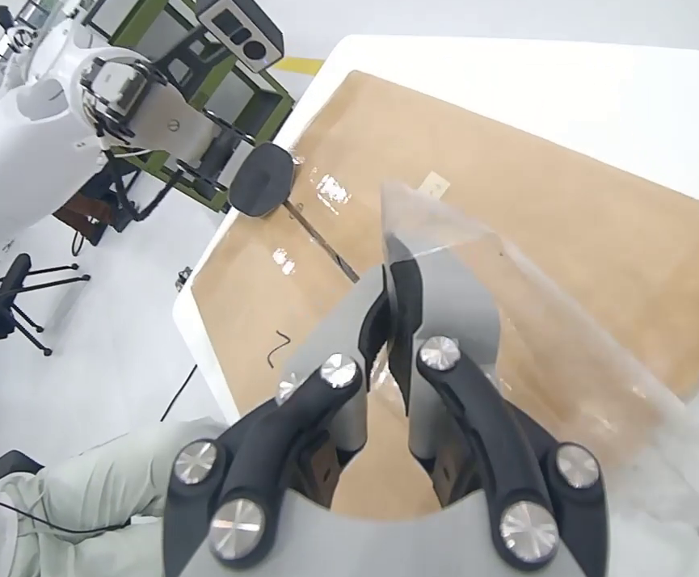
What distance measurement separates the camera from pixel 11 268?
270.7 centimetres

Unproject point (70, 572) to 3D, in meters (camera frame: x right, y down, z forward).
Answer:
(-0.519, 0.527, 0.745)

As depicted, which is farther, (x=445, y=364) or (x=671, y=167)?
(x=671, y=167)

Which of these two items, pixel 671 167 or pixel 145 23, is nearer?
pixel 671 167

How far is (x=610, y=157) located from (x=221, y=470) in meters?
0.379

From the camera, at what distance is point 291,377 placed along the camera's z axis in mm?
90

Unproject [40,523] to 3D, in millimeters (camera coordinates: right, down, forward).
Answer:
(-601, 456, 787)

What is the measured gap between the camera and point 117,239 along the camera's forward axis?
277.2 cm

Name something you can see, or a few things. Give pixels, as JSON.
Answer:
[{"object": "box", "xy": [583, 208]}, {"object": "clear tape strip", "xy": [623, 419]}]

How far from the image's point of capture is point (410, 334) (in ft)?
0.323

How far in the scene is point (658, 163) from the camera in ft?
0.919

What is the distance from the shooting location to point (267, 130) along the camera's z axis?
176.0 centimetres

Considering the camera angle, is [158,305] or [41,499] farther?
[158,305]

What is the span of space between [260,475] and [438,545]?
1.23 inches

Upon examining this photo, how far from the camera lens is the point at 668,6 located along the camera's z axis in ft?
3.204

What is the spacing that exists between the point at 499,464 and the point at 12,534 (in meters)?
1.050

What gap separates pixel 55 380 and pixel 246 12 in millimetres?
2996

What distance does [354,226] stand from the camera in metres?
0.247
